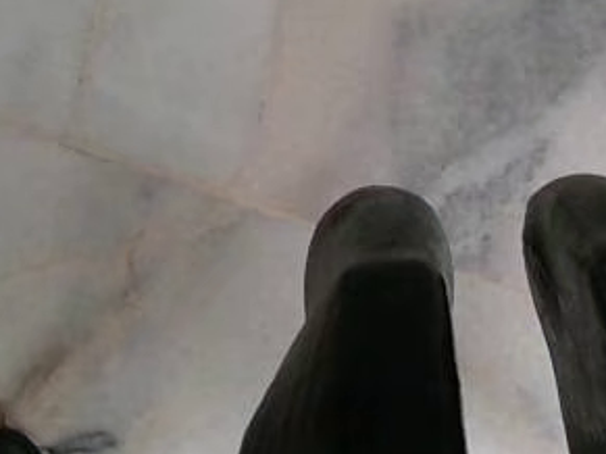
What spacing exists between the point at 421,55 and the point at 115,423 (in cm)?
37.0

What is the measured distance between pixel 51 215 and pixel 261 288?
17.8 centimetres

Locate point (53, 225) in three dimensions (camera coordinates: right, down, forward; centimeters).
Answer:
(-19.5, -0.2, 69.1)

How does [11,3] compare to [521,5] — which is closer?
[521,5]

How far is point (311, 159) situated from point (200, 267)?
12.0 cm

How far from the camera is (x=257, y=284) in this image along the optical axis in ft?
2.169

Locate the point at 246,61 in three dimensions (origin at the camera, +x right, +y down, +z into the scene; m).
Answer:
(-0.043, -0.130, 0.665)

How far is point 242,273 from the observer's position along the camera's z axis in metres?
0.663

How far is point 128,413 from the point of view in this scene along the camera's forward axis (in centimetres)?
67.8

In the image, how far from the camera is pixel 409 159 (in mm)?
642

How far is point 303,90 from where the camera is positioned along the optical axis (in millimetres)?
656

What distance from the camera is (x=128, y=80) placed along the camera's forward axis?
0.682 metres

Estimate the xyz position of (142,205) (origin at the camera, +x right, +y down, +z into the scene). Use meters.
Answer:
(-0.124, -0.018, 0.678)

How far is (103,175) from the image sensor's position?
0.684m

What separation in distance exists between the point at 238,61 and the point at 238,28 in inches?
1.04

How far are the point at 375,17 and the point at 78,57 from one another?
0.786 feet

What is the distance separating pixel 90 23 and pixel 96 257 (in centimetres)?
18.6

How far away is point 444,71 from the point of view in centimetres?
63.7

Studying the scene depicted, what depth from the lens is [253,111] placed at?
66.3 cm
